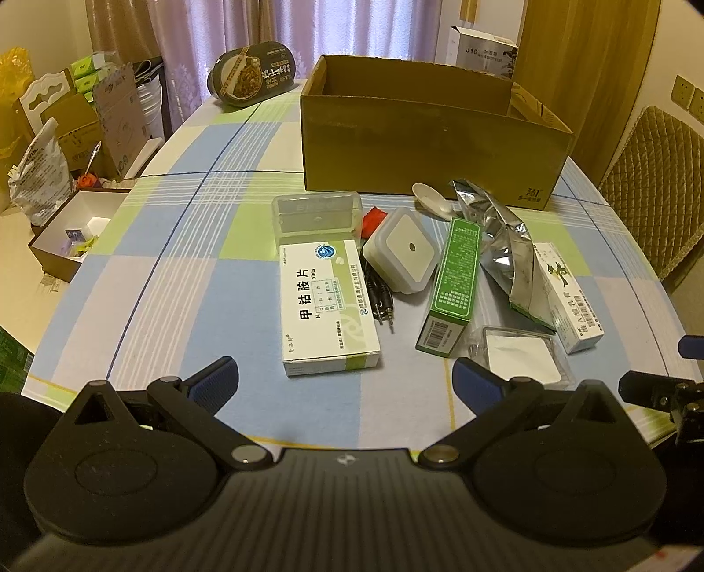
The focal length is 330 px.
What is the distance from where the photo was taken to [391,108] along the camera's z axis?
313 millimetres

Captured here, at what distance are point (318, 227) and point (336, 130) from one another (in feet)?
0.400

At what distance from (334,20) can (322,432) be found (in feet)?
5.492

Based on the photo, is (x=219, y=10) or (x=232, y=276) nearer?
(x=232, y=276)

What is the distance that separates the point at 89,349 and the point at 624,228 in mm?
752

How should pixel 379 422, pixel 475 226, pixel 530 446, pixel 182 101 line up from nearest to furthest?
pixel 530 446 < pixel 379 422 < pixel 475 226 < pixel 182 101

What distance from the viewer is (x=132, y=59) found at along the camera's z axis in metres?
1.201

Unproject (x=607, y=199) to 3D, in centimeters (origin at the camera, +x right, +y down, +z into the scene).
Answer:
(85.9, -26.6, 80.6)

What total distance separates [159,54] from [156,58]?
8.7 cm

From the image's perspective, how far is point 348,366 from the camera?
0.794 feet

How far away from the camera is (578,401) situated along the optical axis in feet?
0.233

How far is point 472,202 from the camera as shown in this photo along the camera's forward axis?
1.078 feet

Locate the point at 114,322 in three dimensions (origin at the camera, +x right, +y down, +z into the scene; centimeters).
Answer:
(-22.8, 4.2, 26.2)

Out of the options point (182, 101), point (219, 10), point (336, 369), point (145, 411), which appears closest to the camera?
point (145, 411)

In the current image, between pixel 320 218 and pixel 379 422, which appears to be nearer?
pixel 379 422

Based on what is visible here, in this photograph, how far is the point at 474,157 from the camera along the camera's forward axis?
353mm

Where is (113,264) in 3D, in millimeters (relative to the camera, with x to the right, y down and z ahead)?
(-272, -19, 311)

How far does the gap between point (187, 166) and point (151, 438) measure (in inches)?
19.13

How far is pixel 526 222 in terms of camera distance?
0.388m

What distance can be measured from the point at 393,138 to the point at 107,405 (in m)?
0.355

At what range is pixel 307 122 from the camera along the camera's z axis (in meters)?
0.330

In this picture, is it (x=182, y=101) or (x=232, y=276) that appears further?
(x=182, y=101)

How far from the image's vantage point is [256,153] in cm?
46.9
